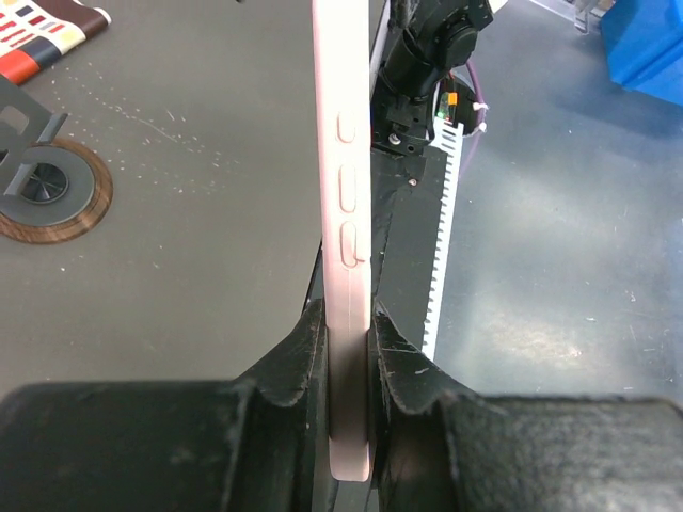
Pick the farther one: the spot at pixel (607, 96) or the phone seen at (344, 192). The spot at pixel (607, 96).
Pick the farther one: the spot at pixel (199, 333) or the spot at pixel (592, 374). The spot at pixel (592, 374).
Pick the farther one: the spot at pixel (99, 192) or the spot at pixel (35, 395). The spot at pixel (99, 192).
